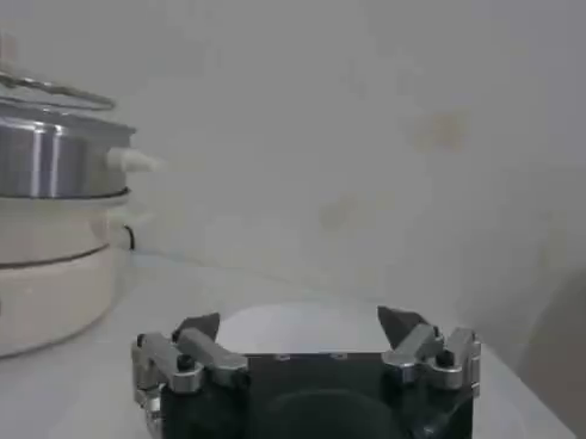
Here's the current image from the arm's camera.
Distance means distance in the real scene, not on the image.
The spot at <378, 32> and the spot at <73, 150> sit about 50.3 cm from each other.
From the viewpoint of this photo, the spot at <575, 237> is 66.5 cm away.
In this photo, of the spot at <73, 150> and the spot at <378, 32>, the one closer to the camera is the spot at <73, 150>.
